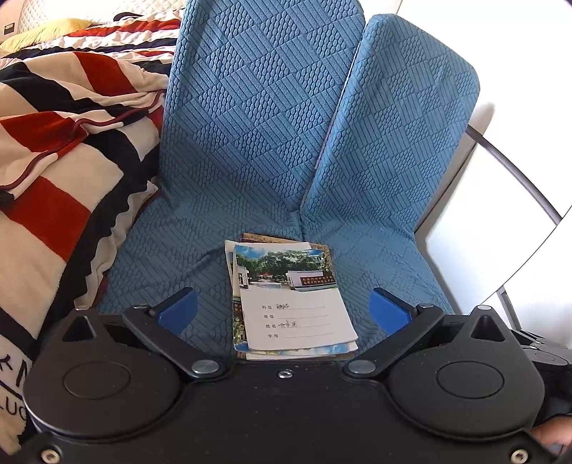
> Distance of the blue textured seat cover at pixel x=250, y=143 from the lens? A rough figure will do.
57 centimetres
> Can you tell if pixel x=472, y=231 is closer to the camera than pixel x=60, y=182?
no
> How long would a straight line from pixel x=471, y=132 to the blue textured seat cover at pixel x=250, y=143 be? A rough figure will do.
67 centimetres
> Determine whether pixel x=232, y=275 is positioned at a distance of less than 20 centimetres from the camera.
no
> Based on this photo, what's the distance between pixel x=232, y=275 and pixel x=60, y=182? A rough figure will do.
31 centimetres
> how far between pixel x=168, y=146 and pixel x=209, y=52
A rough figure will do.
23 centimetres
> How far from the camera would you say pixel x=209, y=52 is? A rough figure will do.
44 centimetres
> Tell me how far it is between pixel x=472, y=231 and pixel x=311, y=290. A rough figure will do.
54 centimetres
